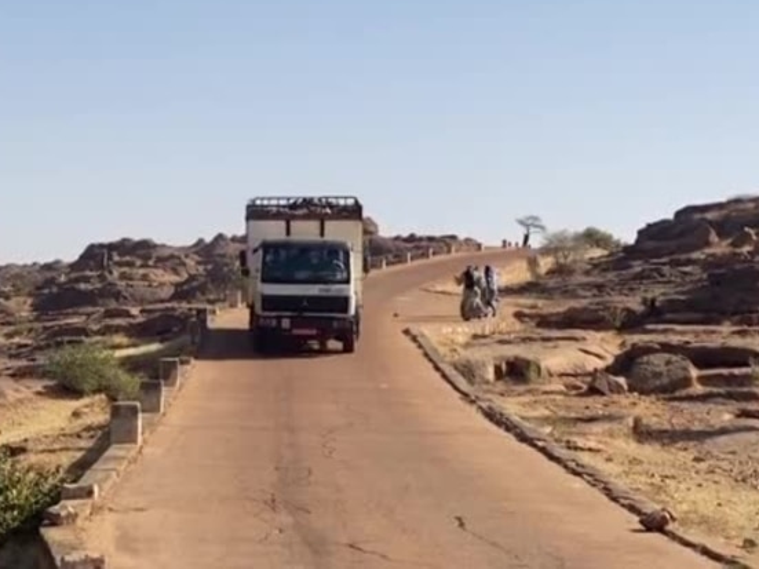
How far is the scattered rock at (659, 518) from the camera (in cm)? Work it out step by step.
Endpoints: (641, 526), (674, 515)
Real span ≈ 33.9 cm
Span in the image = √((674 − 641)² + (526 − 515)²) = 35 px
Focal length ≈ 1340 px
Depth = focal length × real span ÷ span in the image = 1340 × 33.9 ÷ 35 = 1297.9 cm
